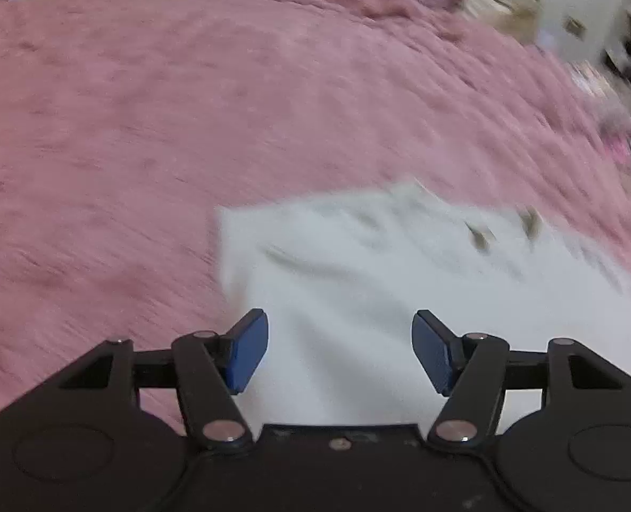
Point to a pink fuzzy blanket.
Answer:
(93, 114)

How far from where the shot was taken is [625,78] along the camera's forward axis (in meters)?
1.791

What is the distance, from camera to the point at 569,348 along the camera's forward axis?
83mm

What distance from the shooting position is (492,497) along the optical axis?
0.151 ft

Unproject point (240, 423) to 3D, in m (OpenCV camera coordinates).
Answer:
(-0.013, 0.030, 0.065)

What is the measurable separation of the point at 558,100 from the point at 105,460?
1.024 meters

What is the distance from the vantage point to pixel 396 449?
5.9 centimetres

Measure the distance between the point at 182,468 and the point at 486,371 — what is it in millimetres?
65

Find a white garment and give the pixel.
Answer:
(386,278)

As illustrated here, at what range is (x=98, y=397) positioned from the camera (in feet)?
0.220

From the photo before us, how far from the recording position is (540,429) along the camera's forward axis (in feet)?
0.184

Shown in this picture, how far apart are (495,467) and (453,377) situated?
0.142 feet

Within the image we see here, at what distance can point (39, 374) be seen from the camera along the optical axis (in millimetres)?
195

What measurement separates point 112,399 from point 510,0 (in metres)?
2.196

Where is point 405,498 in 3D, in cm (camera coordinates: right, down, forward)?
(1.2, 3.6, 4.9)

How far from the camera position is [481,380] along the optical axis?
76 millimetres
